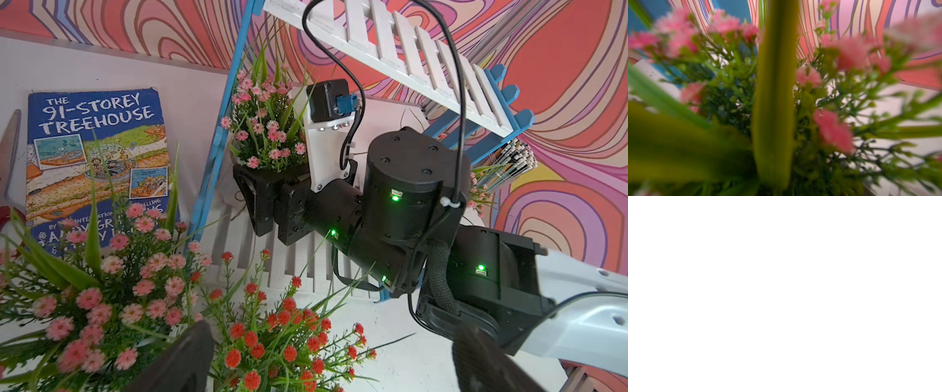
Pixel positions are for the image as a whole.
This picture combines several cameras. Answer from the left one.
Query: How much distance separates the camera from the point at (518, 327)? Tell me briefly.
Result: Maybe 18.4 centimeters.
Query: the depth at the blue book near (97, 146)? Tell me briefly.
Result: Somewhere near 33.3 centimeters.
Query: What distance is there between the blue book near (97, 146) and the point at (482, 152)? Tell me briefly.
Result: About 46.1 centimeters.
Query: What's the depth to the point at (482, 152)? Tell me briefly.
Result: Depth: 31.5 centimeters.
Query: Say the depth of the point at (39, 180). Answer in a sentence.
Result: It's about 29.8 centimeters away.
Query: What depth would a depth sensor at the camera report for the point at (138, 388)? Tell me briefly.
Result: 7.1 centimeters, roughly.
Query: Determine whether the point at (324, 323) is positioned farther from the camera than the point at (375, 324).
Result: No
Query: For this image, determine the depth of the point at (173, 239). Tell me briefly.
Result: Estimated at 25.1 centimeters.
